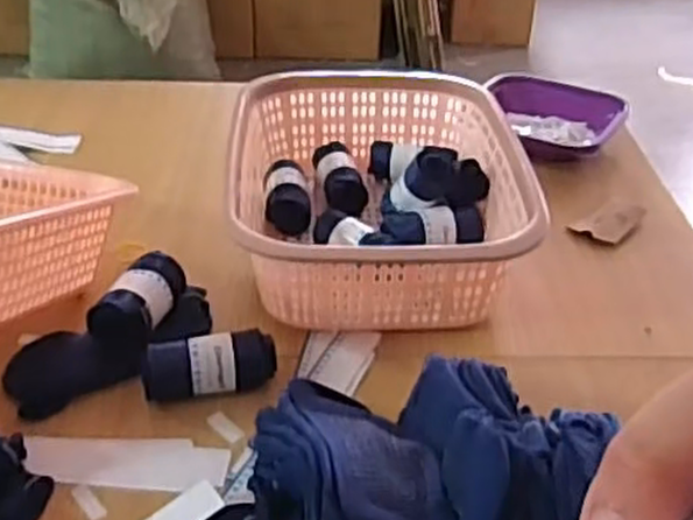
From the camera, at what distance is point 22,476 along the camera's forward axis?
2.098 feet

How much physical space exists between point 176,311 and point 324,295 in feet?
0.42

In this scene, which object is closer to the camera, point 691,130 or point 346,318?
point 346,318

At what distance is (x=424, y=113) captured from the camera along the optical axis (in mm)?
1022

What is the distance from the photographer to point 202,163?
3.555 feet

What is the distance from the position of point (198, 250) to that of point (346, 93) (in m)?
0.26

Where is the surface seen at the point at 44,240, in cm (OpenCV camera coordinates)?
(-23.7, -1.5, 72.8)

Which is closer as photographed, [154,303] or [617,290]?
[154,303]

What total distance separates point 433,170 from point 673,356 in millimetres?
277

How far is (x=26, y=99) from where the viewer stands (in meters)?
1.20

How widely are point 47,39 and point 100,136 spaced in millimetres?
1828

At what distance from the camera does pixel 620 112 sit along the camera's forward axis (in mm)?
1097

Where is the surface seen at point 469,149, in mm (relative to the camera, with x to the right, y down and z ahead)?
(137, -123, 1009)

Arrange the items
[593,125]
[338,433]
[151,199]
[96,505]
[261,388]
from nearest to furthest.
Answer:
[338,433] → [96,505] → [261,388] → [151,199] → [593,125]

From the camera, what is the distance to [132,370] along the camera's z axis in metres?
0.74

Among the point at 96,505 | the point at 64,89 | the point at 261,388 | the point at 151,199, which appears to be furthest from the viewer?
the point at 64,89

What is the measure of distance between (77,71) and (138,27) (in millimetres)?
228

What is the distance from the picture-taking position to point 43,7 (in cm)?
275.3

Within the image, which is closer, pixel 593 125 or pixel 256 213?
pixel 256 213

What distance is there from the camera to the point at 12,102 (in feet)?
3.90

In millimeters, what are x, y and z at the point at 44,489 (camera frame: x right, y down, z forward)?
(-207, 157, 639)

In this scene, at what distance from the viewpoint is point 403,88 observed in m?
1.02

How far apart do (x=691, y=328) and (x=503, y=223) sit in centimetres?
19.3
